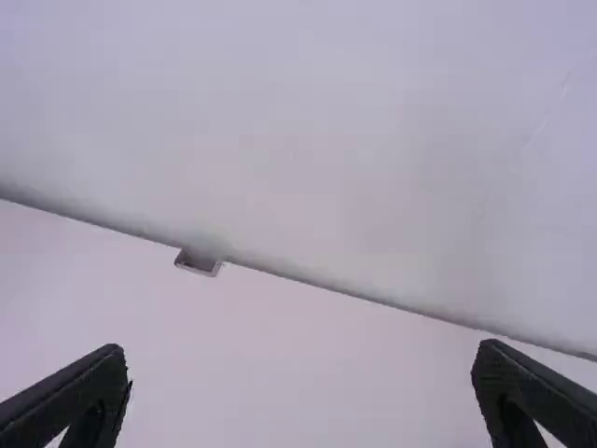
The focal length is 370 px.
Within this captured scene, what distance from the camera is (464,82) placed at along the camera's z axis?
299 millimetres

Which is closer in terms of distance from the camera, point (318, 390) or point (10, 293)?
point (318, 390)

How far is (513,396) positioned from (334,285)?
18.46 inches

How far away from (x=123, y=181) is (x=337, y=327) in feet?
1.154

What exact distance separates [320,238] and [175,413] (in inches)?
10.36

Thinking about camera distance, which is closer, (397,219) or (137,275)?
(397,219)

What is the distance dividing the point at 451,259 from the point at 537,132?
0.181 metres

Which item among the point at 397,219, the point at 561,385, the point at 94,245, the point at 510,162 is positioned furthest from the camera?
the point at 94,245

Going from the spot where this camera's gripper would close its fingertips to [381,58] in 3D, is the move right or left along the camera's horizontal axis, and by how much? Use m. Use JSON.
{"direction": "right", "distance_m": 0.067}

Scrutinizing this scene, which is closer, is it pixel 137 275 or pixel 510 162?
pixel 510 162

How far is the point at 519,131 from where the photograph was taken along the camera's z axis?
31.6 centimetres

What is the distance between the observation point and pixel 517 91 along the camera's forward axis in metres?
0.293

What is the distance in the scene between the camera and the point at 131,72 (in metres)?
0.374

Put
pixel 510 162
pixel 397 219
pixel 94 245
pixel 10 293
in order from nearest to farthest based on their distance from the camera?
pixel 510 162 < pixel 397 219 < pixel 10 293 < pixel 94 245

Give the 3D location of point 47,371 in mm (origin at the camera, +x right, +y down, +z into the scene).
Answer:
(-288, 163, 412)

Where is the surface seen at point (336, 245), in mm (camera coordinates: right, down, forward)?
(48, 22, 481)

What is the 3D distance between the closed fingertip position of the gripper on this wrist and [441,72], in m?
0.284

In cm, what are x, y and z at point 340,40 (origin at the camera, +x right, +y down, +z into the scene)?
(3.3, -15.5, 30.0)

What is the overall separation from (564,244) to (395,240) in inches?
6.97

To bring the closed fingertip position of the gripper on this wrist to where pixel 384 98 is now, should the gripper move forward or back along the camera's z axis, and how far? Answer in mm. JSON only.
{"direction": "forward", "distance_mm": 230}

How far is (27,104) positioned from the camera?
442 mm

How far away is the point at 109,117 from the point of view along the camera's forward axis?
0.424m

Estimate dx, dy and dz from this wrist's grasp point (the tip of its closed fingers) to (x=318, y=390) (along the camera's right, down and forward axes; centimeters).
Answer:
(2.2, 15.8, 33.9)

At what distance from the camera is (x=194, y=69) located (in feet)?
1.158

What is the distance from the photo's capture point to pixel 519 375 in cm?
7.5

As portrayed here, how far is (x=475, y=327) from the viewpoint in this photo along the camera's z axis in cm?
53.0

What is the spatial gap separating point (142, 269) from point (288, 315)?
21.7 centimetres
